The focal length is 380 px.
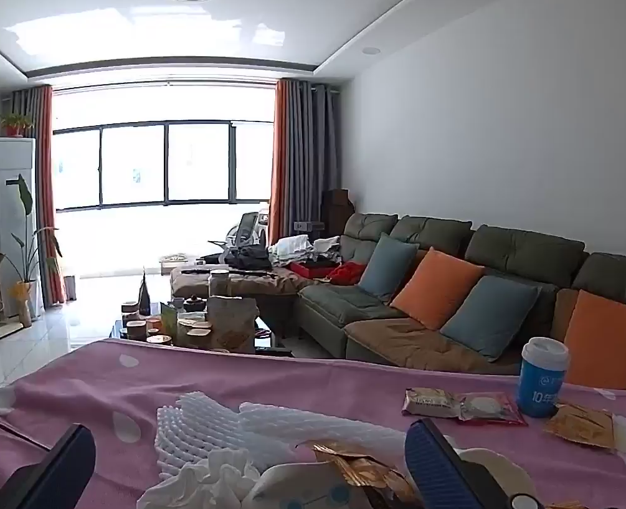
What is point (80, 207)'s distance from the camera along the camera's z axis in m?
4.25

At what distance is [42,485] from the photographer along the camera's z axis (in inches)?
2.27

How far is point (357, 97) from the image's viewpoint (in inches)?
138.12

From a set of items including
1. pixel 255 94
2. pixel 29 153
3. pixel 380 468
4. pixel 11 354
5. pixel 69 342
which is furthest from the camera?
pixel 255 94

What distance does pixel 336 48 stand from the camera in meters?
3.02

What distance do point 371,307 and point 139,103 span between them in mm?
3673

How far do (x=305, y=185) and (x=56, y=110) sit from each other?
9.770 feet

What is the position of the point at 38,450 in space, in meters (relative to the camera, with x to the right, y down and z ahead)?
(-0.216, 0.151, 0.216)

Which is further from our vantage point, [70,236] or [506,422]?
[70,236]

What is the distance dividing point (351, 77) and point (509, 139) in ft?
7.23

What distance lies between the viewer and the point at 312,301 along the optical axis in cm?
219.6

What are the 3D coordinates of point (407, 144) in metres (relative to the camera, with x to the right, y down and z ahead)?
(0.724, -0.840, 2.772)

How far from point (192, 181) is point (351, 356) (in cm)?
384.4

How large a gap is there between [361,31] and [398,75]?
46.4 centimetres

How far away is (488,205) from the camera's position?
6.512 ft

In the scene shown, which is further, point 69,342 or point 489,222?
point 69,342

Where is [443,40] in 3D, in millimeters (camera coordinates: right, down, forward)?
(945, -1505, 2254)

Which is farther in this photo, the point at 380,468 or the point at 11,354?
the point at 11,354

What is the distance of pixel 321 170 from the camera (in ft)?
12.49

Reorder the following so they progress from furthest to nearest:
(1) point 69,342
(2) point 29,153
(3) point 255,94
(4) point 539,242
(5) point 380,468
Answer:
(3) point 255,94 > (2) point 29,153 > (1) point 69,342 > (4) point 539,242 > (5) point 380,468

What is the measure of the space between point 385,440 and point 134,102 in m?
4.61

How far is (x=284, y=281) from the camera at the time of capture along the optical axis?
2.49m

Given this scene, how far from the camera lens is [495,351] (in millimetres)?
1303
